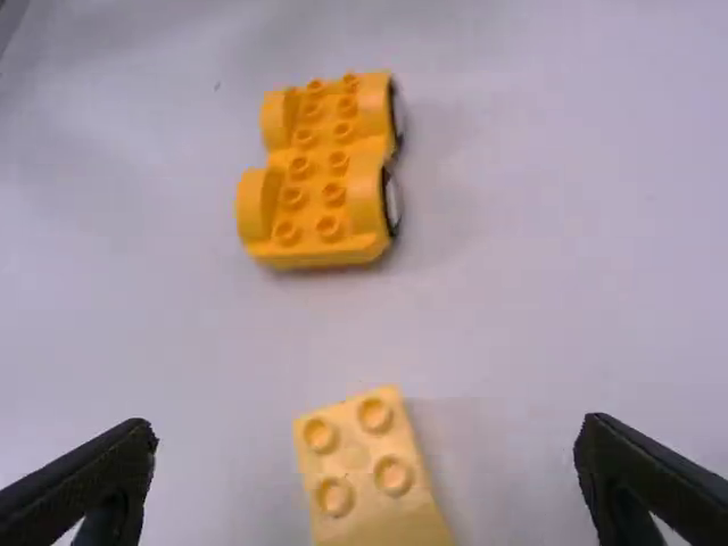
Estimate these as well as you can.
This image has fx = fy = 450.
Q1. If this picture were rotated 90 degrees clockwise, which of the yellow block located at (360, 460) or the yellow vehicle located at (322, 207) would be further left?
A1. the yellow block

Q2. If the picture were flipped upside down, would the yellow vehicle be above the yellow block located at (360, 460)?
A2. no

